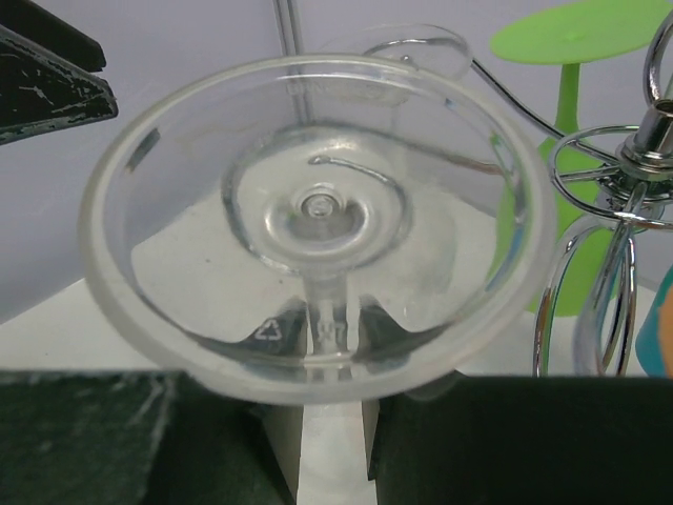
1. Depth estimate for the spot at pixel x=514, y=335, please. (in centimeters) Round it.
I'd estimate 45 centimeters.
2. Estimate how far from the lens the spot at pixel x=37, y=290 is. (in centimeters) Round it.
65 centimeters from the camera.
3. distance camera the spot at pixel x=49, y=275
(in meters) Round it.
About 0.65 meters from the camera.
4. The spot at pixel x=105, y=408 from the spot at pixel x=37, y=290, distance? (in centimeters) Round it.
Estimated: 77 centimeters.
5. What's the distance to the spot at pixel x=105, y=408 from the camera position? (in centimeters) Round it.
About 3 centimeters.
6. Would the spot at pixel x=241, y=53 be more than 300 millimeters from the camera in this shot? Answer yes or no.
yes
